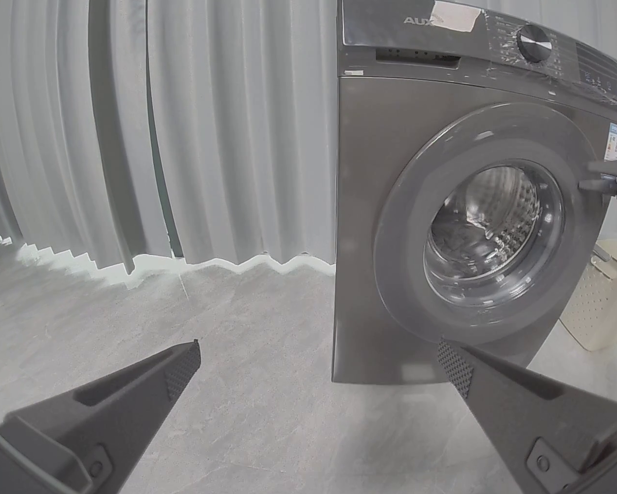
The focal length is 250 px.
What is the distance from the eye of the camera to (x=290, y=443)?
52.2cm

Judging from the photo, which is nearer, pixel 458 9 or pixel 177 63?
pixel 458 9

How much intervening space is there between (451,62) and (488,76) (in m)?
0.060

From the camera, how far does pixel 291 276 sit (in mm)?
1096

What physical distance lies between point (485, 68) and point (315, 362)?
0.788m

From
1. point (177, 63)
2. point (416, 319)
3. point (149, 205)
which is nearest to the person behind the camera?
point (416, 319)

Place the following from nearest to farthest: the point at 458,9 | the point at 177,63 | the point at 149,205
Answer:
the point at 458,9 → the point at 177,63 → the point at 149,205

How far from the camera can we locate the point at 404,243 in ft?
1.315

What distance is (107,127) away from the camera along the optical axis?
0.766 metres

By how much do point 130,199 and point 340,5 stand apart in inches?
44.30

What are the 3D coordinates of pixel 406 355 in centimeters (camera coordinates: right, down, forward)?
(22.7, 26.0, 55.5)

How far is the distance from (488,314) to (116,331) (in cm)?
116.2

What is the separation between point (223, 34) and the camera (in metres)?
0.678

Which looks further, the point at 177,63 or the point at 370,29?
the point at 177,63

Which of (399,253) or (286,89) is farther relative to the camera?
(286,89)

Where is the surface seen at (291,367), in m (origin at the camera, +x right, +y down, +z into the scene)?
(-0.051, 0.355, 0.715)

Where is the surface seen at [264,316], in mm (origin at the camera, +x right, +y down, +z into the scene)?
(-156, 251, 894)

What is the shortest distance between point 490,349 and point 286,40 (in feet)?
3.701

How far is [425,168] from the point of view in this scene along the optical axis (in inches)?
13.46

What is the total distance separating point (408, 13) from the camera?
23.3 cm

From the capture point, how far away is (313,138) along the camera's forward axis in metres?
0.853

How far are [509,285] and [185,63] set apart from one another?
3.982ft

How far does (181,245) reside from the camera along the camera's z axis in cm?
109.4
